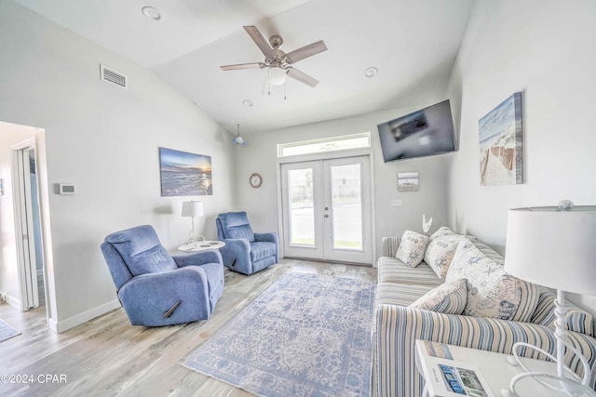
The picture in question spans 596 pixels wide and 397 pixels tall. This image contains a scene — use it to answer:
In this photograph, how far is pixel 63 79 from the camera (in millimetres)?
2209

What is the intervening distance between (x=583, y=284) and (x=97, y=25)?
391cm

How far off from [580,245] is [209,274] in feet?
8.67

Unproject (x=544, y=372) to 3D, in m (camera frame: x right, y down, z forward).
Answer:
(0.97, 0.68, 0.84)

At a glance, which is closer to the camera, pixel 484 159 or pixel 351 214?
pixel 484 159

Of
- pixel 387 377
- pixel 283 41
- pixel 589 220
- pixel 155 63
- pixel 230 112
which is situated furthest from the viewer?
pixel 230 112

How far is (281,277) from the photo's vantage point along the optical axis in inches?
132

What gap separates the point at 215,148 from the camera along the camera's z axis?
419 centimetres

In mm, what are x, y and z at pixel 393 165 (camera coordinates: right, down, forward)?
(1574, -538, 3525)

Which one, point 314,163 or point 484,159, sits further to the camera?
point 314,163

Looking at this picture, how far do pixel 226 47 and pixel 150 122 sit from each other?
151 cm

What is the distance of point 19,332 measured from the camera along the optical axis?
6.94ft

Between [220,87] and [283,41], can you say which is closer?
[283,41]

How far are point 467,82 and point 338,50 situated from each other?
144cm

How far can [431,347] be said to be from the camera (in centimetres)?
102

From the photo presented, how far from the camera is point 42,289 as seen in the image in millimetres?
2855

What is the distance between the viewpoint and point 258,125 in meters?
4.22

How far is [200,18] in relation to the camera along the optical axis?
2.20 m

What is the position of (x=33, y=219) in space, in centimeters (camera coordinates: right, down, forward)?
(-322, 26, 260)

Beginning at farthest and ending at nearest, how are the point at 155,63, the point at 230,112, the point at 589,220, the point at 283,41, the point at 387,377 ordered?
the point at 230,112, the point at 155,63, the point at 283,41, the point at 387,377, the point at 589,220

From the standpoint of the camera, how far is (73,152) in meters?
2.28

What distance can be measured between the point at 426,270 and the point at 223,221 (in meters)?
3.10

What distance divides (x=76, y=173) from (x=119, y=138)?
631 mm
